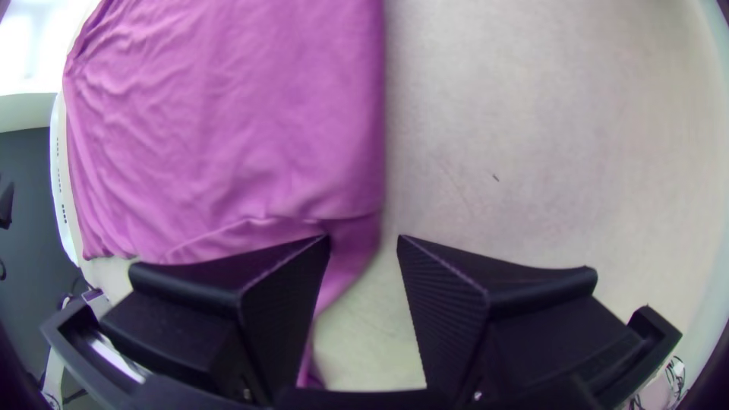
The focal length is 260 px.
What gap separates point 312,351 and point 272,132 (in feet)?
0.453

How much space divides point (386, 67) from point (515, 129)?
0.202 feet

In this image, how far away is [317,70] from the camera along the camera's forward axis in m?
0.113

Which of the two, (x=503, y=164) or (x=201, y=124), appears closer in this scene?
(x=503, y=164)

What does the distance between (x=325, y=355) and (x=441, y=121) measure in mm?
154

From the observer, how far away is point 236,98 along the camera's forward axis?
0.412ft

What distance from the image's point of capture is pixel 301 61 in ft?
0.377

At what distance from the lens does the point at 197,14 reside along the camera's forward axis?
126 mm

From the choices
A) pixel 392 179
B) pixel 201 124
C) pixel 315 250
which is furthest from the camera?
pixel 201 124

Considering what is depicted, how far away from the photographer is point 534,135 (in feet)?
0.309

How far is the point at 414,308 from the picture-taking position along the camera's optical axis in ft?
0.282

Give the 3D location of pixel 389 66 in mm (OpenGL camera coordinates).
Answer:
(11, 47, -106)

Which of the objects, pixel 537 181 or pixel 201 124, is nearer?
pixel 537 181

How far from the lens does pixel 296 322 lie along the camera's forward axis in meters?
0.071

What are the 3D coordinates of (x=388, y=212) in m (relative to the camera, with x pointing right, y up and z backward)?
(0.010, -0.017, -0.115)

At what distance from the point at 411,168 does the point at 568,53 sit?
0.313 ft

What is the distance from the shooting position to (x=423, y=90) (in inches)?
4.10

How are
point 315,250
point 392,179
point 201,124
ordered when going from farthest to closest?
point 201,124
point 392,179
point 315,250

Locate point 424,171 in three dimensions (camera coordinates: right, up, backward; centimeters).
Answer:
(2.5, 0.1, -10.8)

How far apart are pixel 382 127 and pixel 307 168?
39 mm

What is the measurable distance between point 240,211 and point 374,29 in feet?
0.377

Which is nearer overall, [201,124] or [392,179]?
[392,179]

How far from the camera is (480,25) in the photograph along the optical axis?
9.3 centimetres
